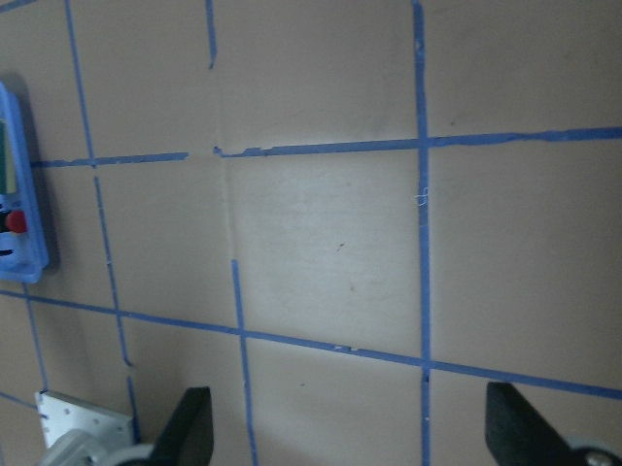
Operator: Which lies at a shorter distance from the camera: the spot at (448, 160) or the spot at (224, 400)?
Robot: spot at (448, 160)
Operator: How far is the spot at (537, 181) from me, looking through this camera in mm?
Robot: 413
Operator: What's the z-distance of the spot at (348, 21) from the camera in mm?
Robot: 460
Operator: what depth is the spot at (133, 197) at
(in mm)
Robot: 647
